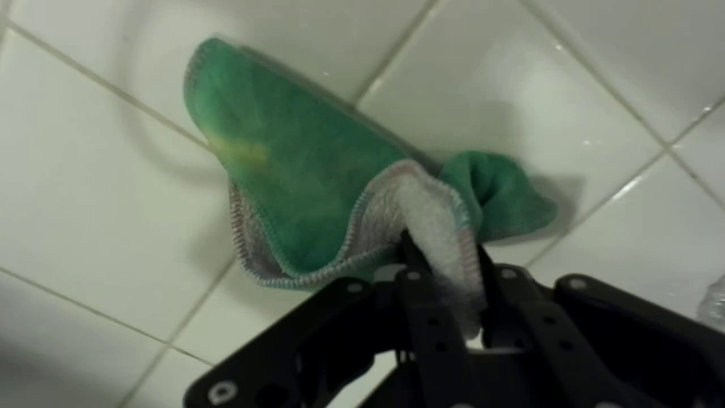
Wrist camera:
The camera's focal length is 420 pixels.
Is the white tiled countertop located at (102,198) nearer to the camera than the green towel located at (306,152), or the other way round?
the green towel

distance from camera to the surface at (550,101)? Measure in mm.
158 millimetres

So how far is the green towel located at (306,152) from the white tiled countertop located at (102,198)? Measure in mm.
94 millimetres

How much farther from the viewer is the surface at (333,148) than the surface at (642,302)? Measure in mm.
40 millimetres

What is the distance between the camera and the surface at (116,51)? Measure in mm.
147 millimetres

From this vantage point, how far off is the surface at (89,220)? Measure in mm.
181 millimetres

Work out how far the surface at (413,205) is from the camera's viewpoint. Measure in mm.
144 millimetres

